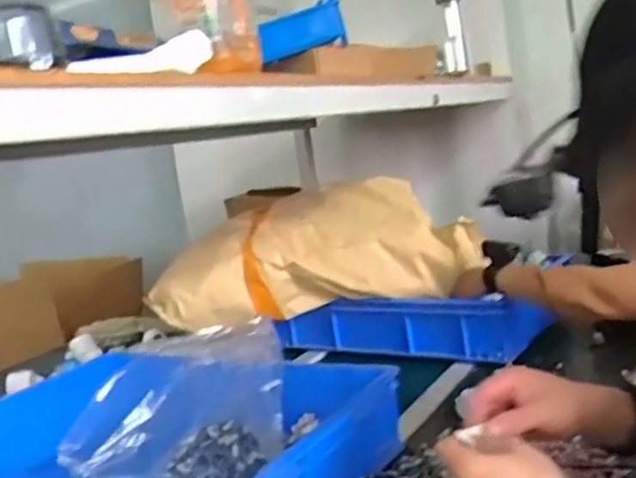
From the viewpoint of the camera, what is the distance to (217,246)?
138.8cm

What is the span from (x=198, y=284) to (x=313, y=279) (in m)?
0.231

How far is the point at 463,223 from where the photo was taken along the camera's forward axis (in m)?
1.327

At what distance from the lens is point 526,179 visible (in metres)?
0.516

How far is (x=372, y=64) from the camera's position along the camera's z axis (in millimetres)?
1209

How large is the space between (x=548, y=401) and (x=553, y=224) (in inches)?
52.11

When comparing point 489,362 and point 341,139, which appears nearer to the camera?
point 489,362

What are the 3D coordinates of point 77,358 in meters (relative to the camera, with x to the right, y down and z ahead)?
(-0.570, 0.284, 1.614)

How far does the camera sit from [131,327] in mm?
1800

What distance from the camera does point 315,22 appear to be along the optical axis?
1069 millimetres

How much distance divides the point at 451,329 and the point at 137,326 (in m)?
0.913

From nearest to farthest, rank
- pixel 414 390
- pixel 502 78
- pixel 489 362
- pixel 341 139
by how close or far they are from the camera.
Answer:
1. pixel 489 362
2. pixel 414 390
3. pixel 502 78
4. pixel 341 139

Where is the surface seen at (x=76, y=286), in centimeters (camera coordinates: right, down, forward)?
(-88.9, 17.5, 250.2)

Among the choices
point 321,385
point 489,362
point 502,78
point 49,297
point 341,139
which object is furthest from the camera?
point 49,297

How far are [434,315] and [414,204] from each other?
0.262m

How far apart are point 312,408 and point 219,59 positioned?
0.516 meters

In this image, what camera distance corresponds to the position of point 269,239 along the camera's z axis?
1.391 m

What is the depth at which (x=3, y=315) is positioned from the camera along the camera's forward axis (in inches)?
99.21

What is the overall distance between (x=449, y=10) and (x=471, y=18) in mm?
302

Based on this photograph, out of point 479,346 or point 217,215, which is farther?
point 217,215

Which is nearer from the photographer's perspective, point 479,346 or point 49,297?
point 479,346

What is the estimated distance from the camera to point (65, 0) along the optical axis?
1906 mm

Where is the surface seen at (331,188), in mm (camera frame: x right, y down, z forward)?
(31, -116, 1568)
